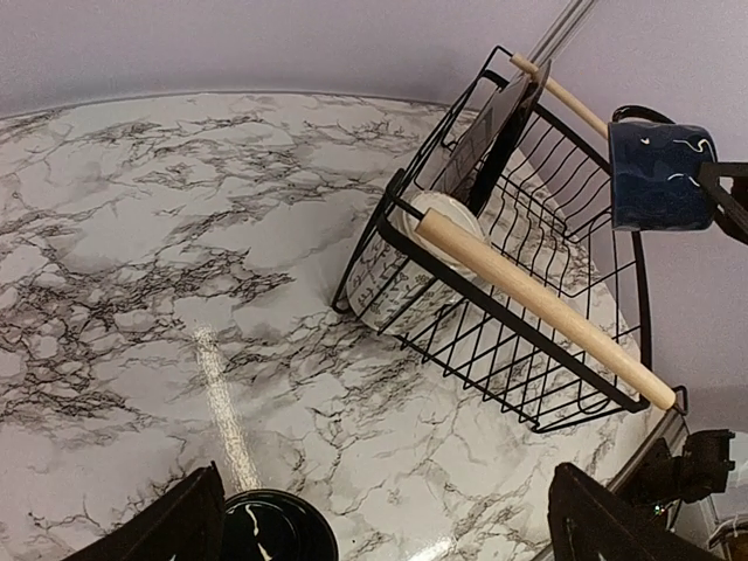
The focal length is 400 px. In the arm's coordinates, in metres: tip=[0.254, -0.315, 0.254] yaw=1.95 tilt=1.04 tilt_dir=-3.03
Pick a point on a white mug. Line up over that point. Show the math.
White mug: at (386, 281)
Going straight down, the gripper lands at: (280, 497)
Gap right in the image ≈ 0.069 m
Gap up in the image ≈ 0.168 m
Image right, in the arm's axes = (cos(yaw), sin(yaw)) = (cos(1.95), sin(1.95)) = (-0.370, 0.929)
Image up, in the arm's axes = (-sin(yaw), cos(yaw)) = (-0.929, -0.370)
Move = gap right × image right + gap up × image up = 0.069 × (-0.370, 0.929) + 0.168 × (-0.929, -0.370) = (-0.182, 0.002) m
Goal = tip + move = (0.254, -0.315) + (-0.182, 0.002) = (0.072, -0.313) m
Length of the move = √((-0.182)² + 0.002²) = 0.182 m
Lined up already (within 0.02 m)? 0.182 ≥ 0.02, so no
